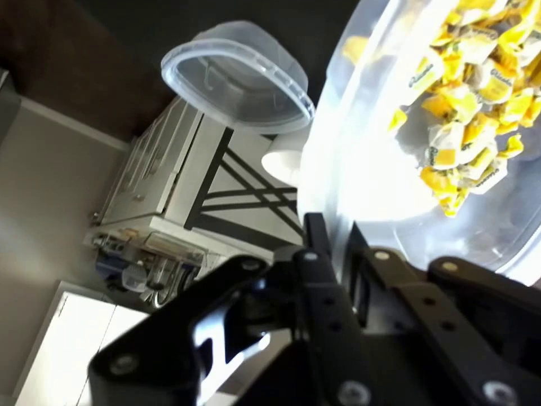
Depth-wise, how much farther is the spot at (93, 320) than the spot at (524, 317)? Give it in m. Reply in plain English.
Something like 3.01m.

does the spot at (132, 273) sit further than 2m away from the lens
True or false?
True.

Need depth of the spot at (113, 163) from the camera. Give it in m. Reply in plain English.
The depth is 3.33m.

Could you tell me how far apart the spot at (25, 197) and the spot at (132, 273) really are? Give it in m. Reply in plain English.
Roughly 1.16m in a straight line.

Is the separation between the spot at (25, 197) and the camera under 1.3m? True or false?
False.

